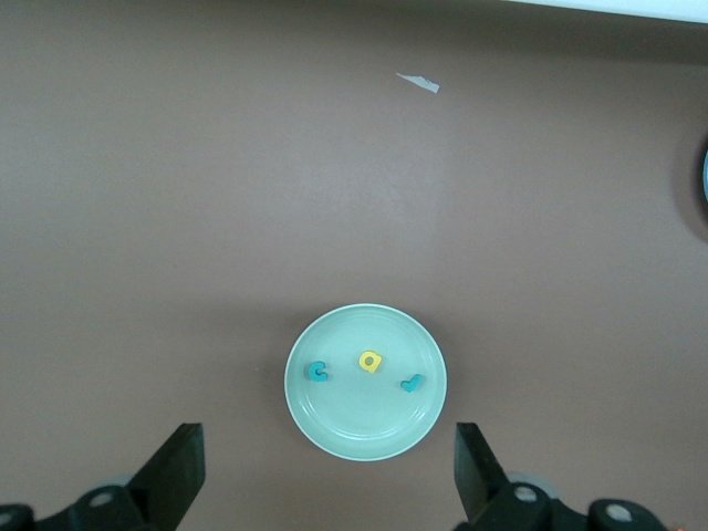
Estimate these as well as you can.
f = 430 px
Query: Less than 0.9 metres from the camera: is that where point (x=653, y=257) is?
(A) Yes
(B) No
Result: (A)
Query: What's the depth of point (x=261, y=298) in this frame?
(A) 2.012 metres
(B) 0.542 metres
(C) 1.044 metres
Result: (B)
Query: Report the depth value at point (x=187, y=402).
(A) 0.777 metres
(B) 0.389 metres
(C) 0.550 metres
(D) 0.275 metres
Result: (C)
Query: What margin of depth does point (x=37, y=249) have over point (x=118, y=505)?
(A) 0.433 metres
(B) 0.195 metres
(C) 0.290 metres
(D) 0.645 metres
Result: (A)
Query: In this picture, how far from the camera is point (x=290, y=488)?
(A) 0.299 metres
(B) 1.042 metres
(C) 0.559 metres
Result: (C)
Query: distance from point (x=118, y=505) to point (x=290, y=488)?
(A) 0.876 metres
(B) 0.512 metres
Result: (B)
